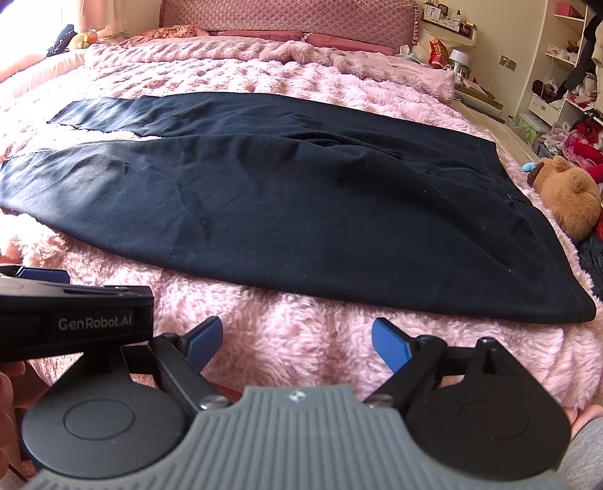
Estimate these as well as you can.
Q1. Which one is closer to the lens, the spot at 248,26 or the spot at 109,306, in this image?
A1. I'd say the spot at 109,306.

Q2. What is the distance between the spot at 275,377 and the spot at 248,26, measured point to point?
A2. Straight line: 233.2 cm.

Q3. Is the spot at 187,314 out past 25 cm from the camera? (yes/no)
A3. No

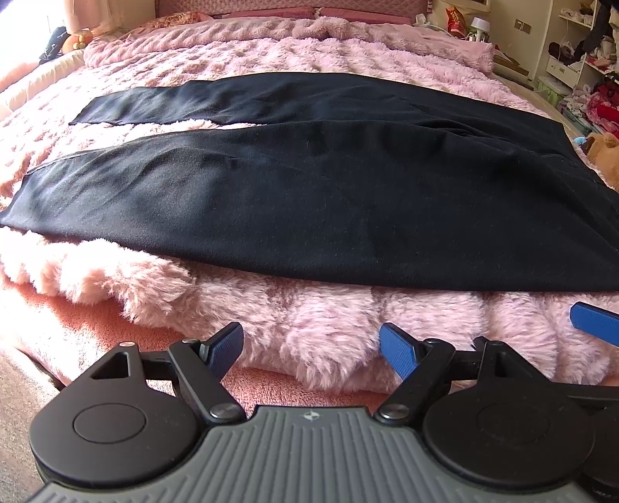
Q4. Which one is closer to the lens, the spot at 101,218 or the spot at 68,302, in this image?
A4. I'd say the spot at 68,302.

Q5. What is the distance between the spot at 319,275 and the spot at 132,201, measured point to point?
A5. Straight line: 18.7 cm.

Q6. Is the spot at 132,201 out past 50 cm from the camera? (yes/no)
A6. No

